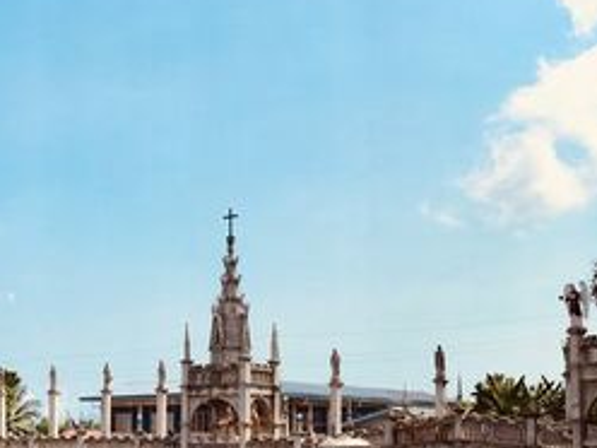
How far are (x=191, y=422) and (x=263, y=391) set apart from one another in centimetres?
340

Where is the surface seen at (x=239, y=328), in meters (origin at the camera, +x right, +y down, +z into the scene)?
(-2.62, 4.59, 59.17)

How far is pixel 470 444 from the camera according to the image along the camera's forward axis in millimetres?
40057

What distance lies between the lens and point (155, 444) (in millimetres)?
53749

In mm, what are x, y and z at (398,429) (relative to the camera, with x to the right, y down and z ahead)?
(2953, 6219, 41397)

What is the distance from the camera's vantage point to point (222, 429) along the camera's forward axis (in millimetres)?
55566

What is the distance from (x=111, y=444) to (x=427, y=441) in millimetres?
18362

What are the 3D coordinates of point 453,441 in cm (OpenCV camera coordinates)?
(445, 636, 4018)

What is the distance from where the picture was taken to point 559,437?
133ft

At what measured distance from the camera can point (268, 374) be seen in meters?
58.4

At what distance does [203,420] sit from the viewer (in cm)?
5808

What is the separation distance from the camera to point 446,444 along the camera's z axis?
40.2 meters

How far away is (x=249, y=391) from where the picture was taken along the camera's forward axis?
56148 mm

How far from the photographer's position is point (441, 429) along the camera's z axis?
40586 millimetres

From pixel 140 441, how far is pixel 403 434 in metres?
16.2
